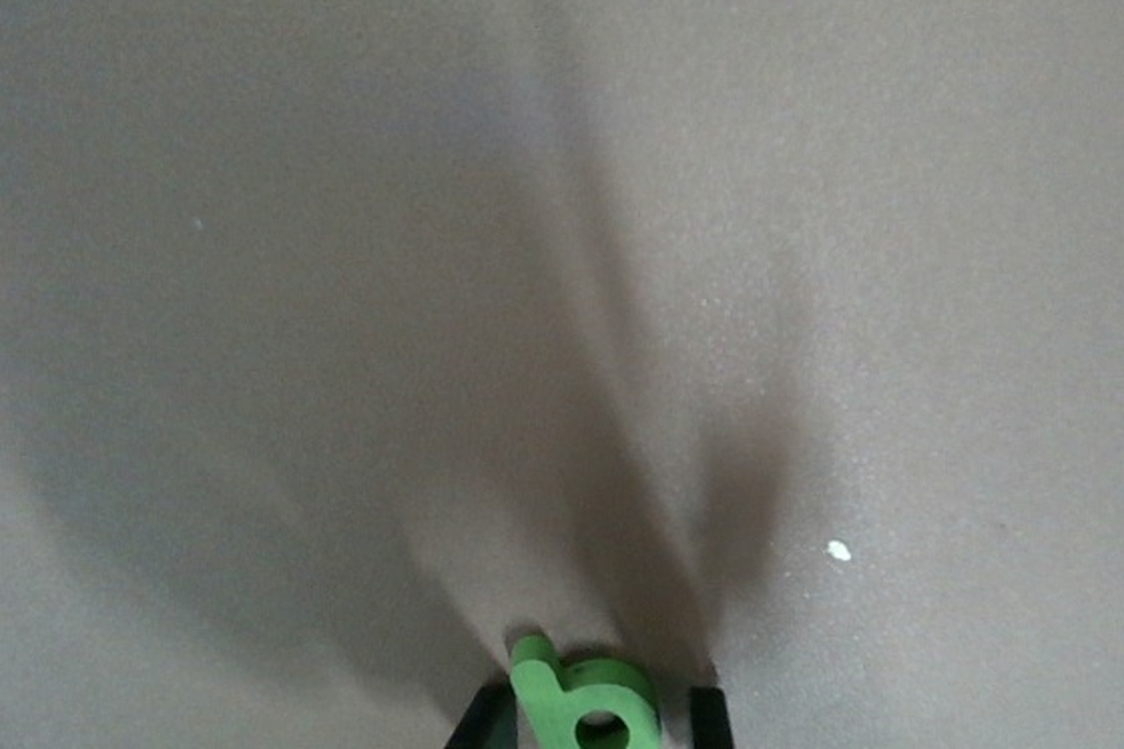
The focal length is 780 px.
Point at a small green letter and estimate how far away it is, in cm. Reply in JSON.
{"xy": [591, 709], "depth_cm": 14.7}
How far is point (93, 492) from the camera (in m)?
0.13
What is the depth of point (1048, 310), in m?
0.13
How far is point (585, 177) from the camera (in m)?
0.12
